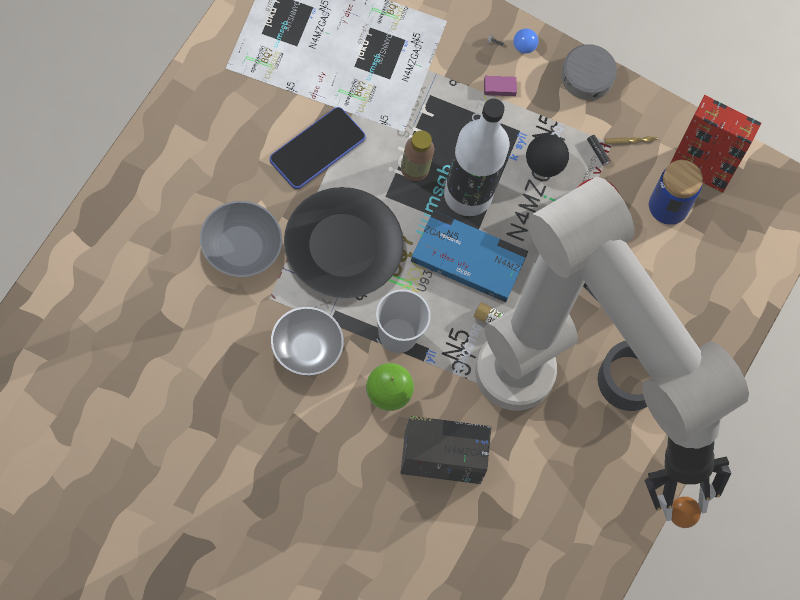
The range from the camera to the bowl seen at (307, 341) is 3.2 m.
From the viewpoint of this photo, the can seen at (588, 72) is 3.4 m away.
The distance of point (340, 413) from the can seen at (588, 72) is about 0.7 m.
The depth at the ball seen at (685, 512) is 2.9 m.
Seen from the camera, the box seen at (469, 256) lies at a depth of 3.3 m.
Relative to the camera, point (694, 95) is deeper than point (340, 413) by 1.1 m.
In the real scene, point (327, 284) and the box seen at (469, 256) are separated by 0.2 m, point to point.
The distance from the camera to point (706, 35) is 4.3 m.
